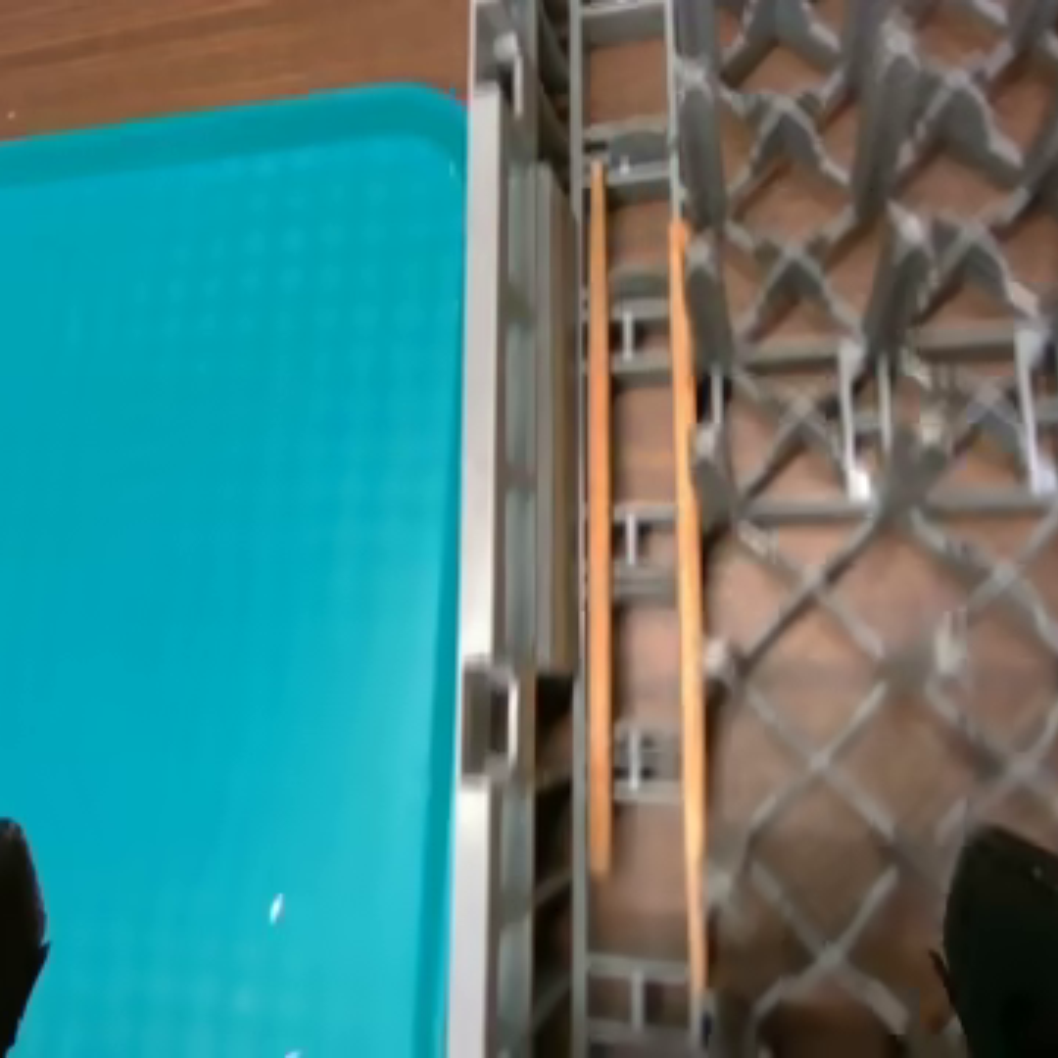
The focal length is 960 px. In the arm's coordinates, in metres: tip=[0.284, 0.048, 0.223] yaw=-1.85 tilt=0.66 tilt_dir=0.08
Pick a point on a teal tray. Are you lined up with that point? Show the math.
Teal tray: pixel (133, 636)
Going straight down, the gripper lands at: (668, 765)
Offset right in the picture ≈ -0.193 m
Offset up in the picture ≈ 0.041 m
Picture right, in the arm's axes = (cos(yaw), sin(yaw)) = (cos(-1.85), sin(-1.85)) = (-0.276, -0.961)
Picture up, in the arm's axes = (-sin(yaw), cos(yaw)) = (0.961, -0.276)
Move = offset right × picture right + offset up × picture up = -0.193 × (-0.276, -0.961) + 0.041 × (0.961, -0.276) = (0.093, 0.174) m
Goal = tip + move = (0.284, 0.048) + (0.093, 0.174) = (0.377, 0.222) m
Distance to move = √(0.093² + 0.174²) = 0.197 m
Lined up (within 0.02 m)? 0.197 ≥ 0.02, so no
